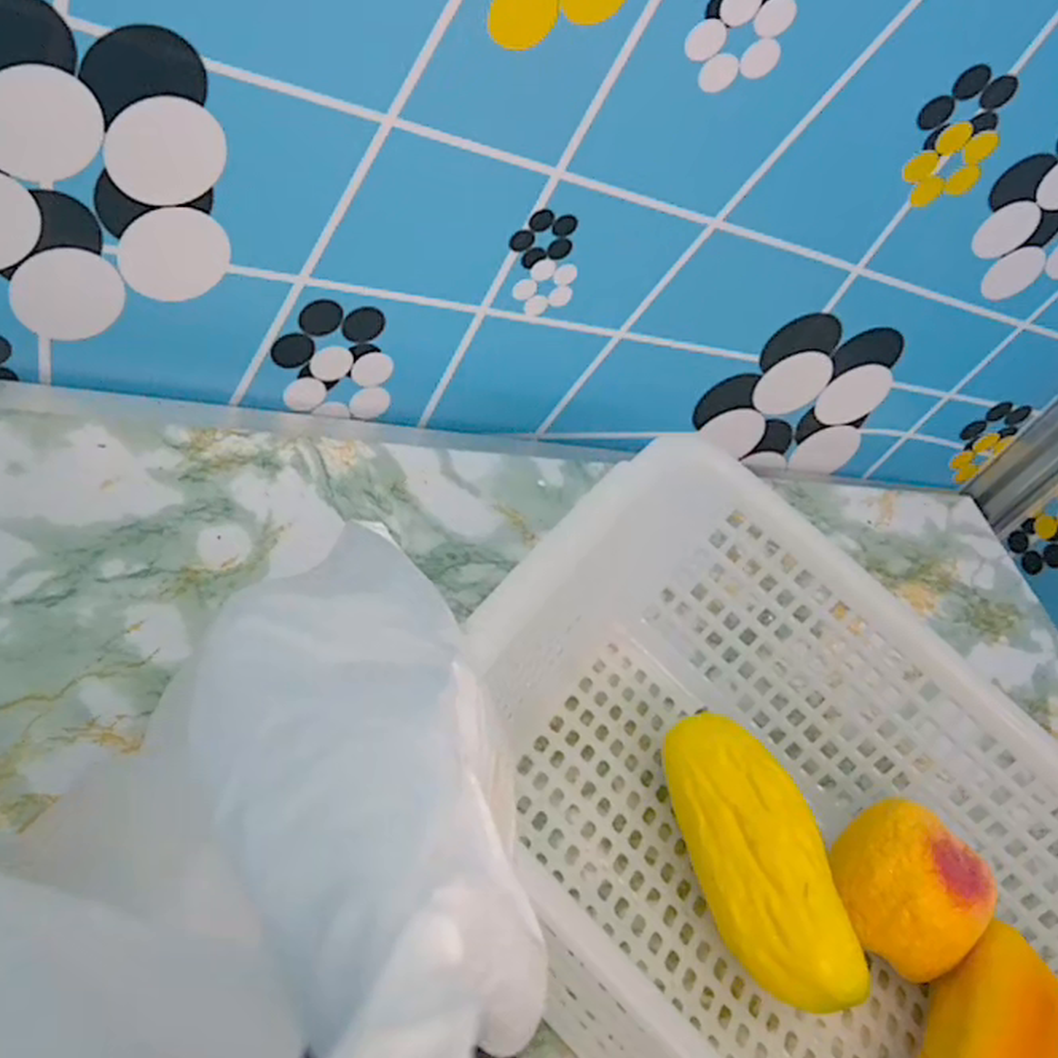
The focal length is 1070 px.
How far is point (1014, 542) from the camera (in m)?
0.84
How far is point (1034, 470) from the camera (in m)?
0.82
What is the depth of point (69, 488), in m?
0.51
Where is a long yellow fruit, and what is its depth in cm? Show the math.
Location: (764, 859)
Edge pixels: (704, 885), (825, 843)
Apparent span = √((825 − 704)² + (885 − 843)²) = 128 px
Real span ≈ 5.5 cm
Distance from the camera = focal length × real span / apparent span = 1070 × 5.5 / 128 = 46.0 cm
